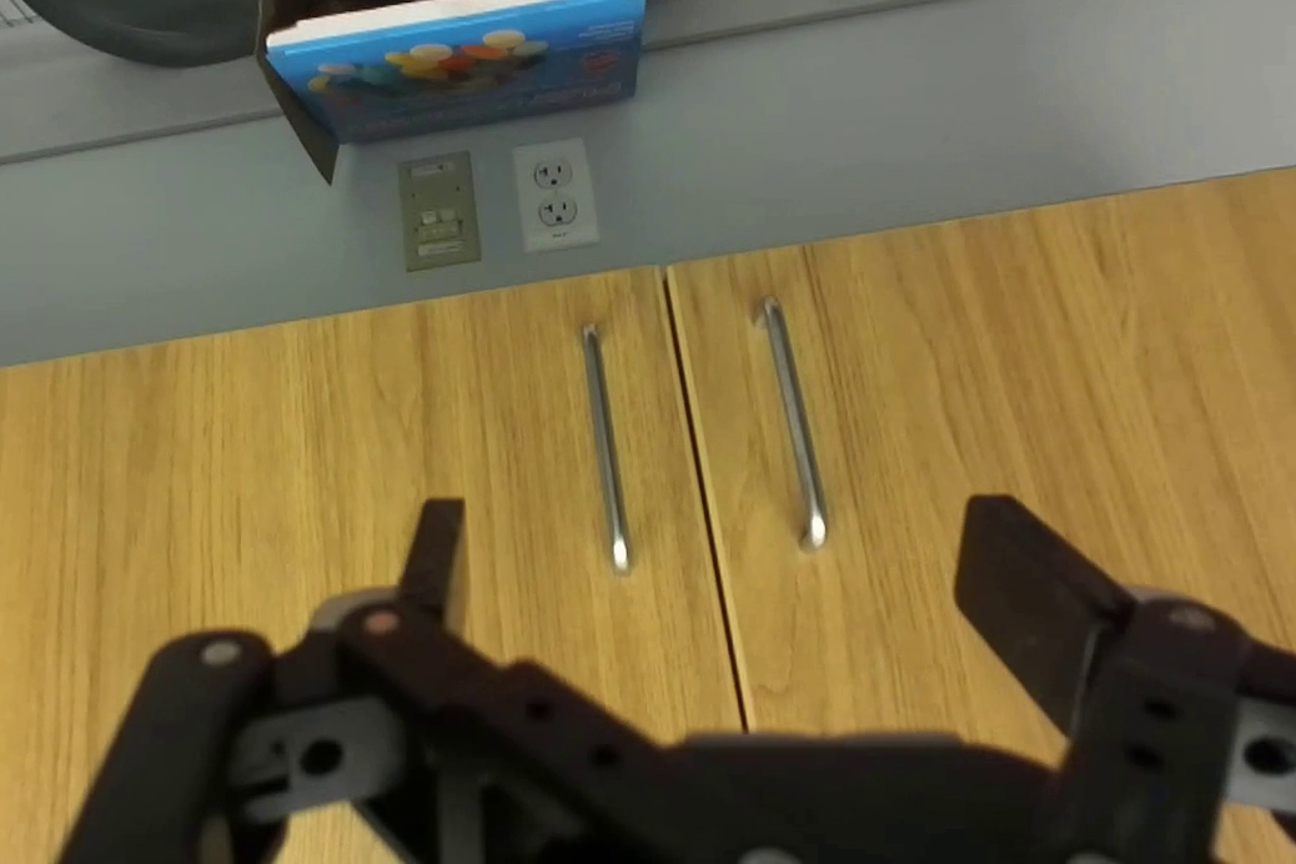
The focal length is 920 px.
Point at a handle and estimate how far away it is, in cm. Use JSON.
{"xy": [810, 485], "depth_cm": 36.2}
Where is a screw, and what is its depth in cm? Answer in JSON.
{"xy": [222, 649], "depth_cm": 10.7}
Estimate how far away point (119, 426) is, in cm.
43.6
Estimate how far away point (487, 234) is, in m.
0.835
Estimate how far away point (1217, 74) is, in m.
0.801
